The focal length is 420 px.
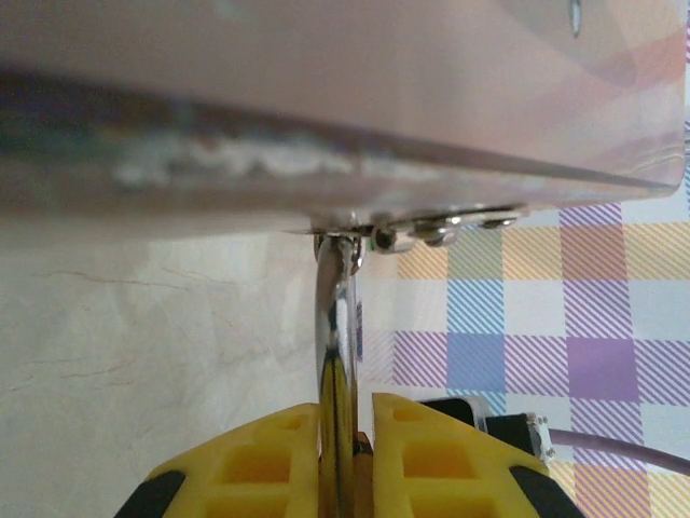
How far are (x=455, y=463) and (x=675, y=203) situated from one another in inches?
29.97

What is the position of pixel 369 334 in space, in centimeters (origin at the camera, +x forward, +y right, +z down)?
(49.4, 3.5, 8.6)

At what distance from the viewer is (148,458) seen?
0.164 m

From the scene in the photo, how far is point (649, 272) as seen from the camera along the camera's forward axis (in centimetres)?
62.5

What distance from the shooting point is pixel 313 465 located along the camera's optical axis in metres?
0.065

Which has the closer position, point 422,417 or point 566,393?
point 422,417

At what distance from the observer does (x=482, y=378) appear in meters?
0.656

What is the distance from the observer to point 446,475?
0.236 feet

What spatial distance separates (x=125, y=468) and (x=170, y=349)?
46 mm

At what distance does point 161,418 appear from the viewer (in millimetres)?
170

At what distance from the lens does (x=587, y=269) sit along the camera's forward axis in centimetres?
65.2

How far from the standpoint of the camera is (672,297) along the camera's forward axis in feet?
1.994

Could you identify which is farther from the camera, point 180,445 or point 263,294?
point 263,294

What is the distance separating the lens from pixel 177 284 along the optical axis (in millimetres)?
181

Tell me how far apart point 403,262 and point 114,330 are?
2.051ft

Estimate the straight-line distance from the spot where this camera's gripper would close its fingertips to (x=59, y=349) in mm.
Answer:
94

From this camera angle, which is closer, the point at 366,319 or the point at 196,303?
the point at 196,303

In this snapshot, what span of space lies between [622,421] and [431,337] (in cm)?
28.6

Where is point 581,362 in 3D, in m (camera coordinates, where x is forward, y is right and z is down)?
(0.621, 0.359, 0.150)

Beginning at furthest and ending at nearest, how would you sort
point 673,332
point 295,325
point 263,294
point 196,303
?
point 673,332 → point 295,325 → point 263,294 → point 196,303

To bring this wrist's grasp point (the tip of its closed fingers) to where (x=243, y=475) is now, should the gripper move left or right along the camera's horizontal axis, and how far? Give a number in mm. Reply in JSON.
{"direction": "left", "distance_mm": 17}

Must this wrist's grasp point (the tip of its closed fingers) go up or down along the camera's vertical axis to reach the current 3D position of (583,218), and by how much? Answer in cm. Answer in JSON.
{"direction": "up", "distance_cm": 10.2}

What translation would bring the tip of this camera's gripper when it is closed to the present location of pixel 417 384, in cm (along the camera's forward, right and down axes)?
(58.9, 12.6, 16.5)

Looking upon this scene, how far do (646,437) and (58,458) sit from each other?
2.296 ft

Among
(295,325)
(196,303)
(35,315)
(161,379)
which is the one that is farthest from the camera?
(295,325)

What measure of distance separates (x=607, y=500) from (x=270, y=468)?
68.8cm

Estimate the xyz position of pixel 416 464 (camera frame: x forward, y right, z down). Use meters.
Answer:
(0.071, 0.013, 0.034)
